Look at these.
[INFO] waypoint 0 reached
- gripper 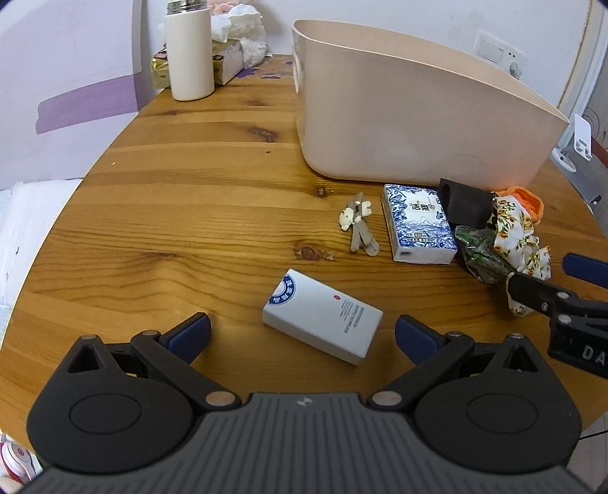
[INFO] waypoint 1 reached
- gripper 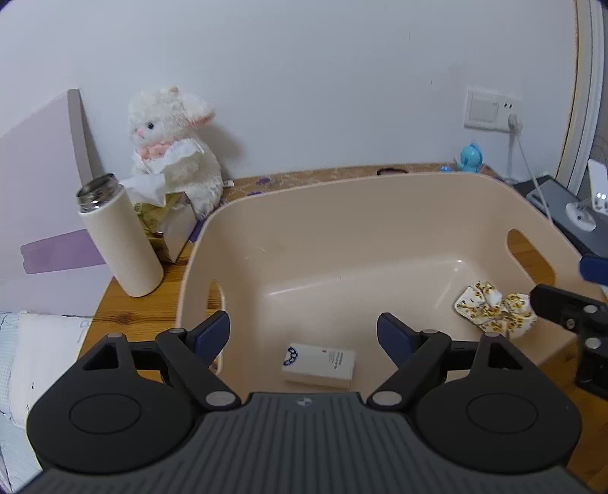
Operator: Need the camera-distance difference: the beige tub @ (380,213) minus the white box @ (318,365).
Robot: 0.051 m.
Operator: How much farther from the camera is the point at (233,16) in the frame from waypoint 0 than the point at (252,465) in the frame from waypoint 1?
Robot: 0.313 m.
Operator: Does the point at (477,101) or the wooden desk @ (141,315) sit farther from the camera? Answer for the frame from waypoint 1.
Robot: The point at (477,101).
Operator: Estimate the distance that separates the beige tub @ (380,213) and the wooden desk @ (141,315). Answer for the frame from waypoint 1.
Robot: 0.302 m.
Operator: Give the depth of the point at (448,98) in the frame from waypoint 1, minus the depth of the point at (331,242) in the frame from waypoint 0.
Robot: 0.257 m.
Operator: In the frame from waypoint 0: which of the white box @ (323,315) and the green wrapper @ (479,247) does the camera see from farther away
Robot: The green wrapper.
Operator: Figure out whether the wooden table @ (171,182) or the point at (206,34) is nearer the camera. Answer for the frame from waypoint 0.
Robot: The wooden table @ (171,182).
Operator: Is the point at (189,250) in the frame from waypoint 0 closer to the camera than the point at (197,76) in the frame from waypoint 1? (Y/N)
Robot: Y.
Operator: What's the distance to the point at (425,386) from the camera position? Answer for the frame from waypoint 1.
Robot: 0.066 m.
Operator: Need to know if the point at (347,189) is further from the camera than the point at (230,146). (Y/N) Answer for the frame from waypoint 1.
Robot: N.
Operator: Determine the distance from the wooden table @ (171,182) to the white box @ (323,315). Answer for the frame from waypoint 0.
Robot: 0.177 m.
